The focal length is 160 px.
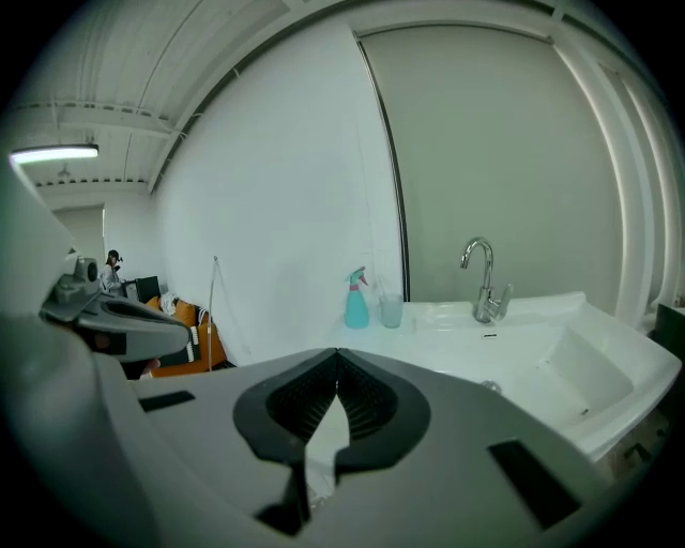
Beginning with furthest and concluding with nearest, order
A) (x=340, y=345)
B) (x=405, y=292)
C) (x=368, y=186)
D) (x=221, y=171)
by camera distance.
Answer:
(x=221, y=171) → (x=405, y=292) → (x=368, y=186) → (x=340, y=345)

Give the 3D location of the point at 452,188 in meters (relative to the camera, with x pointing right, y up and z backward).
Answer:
(0.453, 0.344, -0.551)

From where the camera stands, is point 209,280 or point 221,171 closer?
point 221,171

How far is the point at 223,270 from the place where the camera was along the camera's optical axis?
0.963 meters

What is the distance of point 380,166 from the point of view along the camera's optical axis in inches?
19.57

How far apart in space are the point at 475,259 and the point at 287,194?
0.859 meters

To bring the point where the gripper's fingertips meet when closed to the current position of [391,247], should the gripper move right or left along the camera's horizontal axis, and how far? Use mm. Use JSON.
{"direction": "right", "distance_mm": 172}

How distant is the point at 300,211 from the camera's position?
0.647 metres

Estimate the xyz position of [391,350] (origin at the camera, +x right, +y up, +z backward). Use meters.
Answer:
(0.132, -0.212, -0.404)

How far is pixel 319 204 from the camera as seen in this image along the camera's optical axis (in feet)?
1.997

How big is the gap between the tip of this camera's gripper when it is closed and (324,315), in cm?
60.0

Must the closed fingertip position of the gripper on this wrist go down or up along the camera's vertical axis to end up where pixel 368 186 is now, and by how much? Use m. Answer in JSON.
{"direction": "up", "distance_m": 0.352}

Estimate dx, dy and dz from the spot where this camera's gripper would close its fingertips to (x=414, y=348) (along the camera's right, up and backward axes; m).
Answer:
(0.213, -0.164, -0.308)

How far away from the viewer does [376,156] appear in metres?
0.496

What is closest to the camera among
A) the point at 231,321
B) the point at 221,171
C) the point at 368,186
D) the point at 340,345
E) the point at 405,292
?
the point at 340,345

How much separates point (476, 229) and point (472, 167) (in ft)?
0.869

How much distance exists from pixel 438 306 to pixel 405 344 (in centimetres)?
17.7

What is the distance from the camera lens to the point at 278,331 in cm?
83.4

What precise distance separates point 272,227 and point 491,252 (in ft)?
2.755

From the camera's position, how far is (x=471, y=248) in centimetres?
33.1

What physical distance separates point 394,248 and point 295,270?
0.428 meters

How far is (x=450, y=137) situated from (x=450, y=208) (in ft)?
1.059

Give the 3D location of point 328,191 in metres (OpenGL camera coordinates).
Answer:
(-0.055, 0.314, -0.586)

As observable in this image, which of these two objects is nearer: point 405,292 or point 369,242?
point 369,242

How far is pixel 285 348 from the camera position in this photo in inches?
33.30

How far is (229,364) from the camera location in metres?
1.258

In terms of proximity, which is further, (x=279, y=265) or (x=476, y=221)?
(x=279, y=265)
